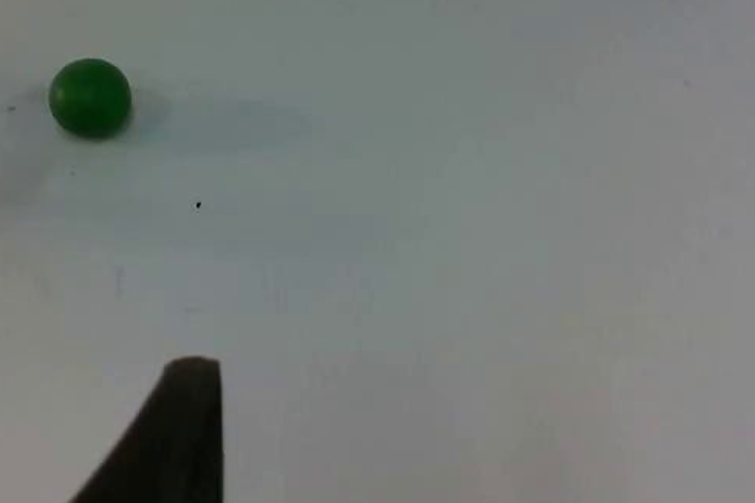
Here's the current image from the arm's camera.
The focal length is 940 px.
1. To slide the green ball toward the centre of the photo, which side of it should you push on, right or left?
left
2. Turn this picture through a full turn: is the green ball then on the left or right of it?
left
